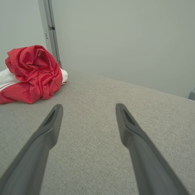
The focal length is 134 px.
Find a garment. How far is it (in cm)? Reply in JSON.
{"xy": [30, 74], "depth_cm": 38.5}
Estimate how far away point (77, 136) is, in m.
0.28
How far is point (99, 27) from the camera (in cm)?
80.5
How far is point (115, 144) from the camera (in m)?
0.25
